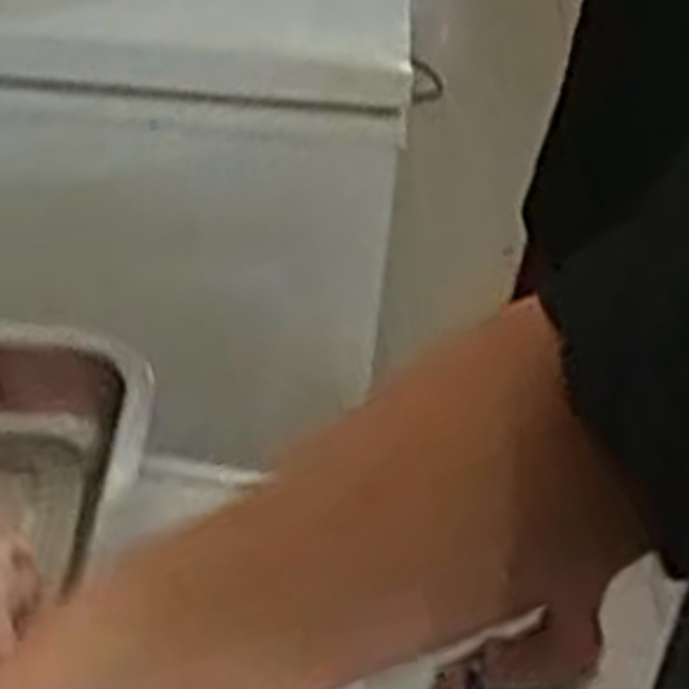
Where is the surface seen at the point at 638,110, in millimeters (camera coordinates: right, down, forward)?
(214, -172, 1206)

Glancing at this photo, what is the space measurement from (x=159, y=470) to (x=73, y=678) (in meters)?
0.277

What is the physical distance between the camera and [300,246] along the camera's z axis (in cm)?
108.8

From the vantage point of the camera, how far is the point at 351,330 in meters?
1.168

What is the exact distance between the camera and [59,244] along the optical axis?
1019 mm

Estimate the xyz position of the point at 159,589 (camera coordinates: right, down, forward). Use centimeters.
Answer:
(-5.5, 7.2, 48.4)

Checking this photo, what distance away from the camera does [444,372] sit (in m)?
0.545

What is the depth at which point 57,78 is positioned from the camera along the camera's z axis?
3.471ft

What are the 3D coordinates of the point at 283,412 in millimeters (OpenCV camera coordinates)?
(-44, 48, 1169)

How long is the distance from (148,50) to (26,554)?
49.6 cm

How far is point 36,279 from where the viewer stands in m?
1.015

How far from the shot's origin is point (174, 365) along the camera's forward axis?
42.57 inches

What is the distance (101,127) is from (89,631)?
25.08 inches

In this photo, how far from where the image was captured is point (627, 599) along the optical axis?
0.580 m

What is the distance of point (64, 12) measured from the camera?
1076 mm
